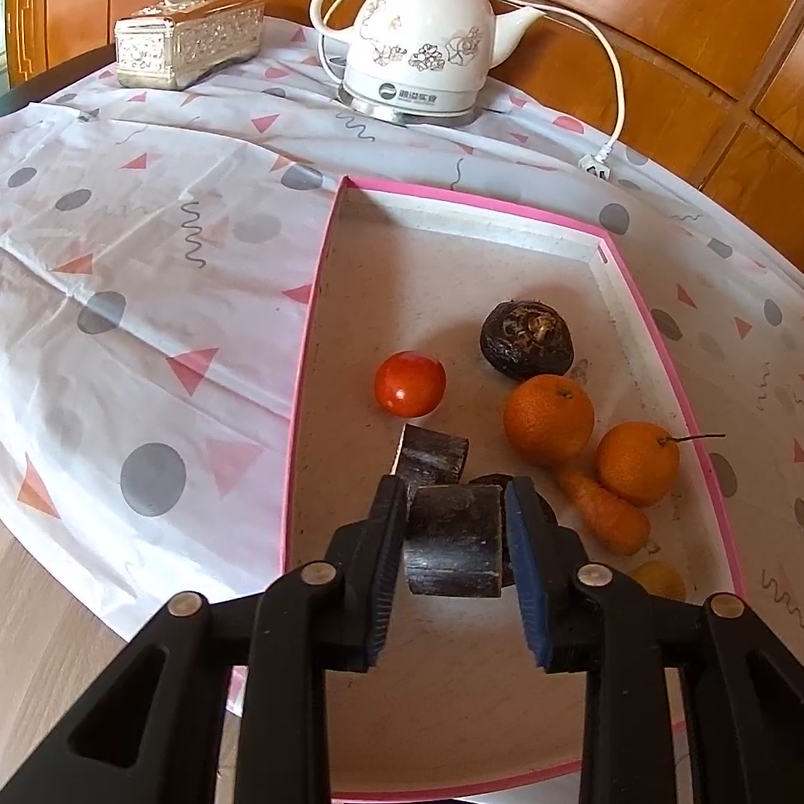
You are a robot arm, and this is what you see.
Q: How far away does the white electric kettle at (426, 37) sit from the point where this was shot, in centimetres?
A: 32 centimetres or so.
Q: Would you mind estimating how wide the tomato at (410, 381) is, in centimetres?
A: 3 centimetres, roughly.
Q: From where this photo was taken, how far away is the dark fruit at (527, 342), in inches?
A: 8 inches.
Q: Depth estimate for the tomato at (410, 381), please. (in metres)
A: That's 0.18 metres.
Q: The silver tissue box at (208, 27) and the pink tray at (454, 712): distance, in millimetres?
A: roughly 608 millimetres
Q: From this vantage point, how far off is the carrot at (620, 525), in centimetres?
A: About 17 centimetres from the camera.
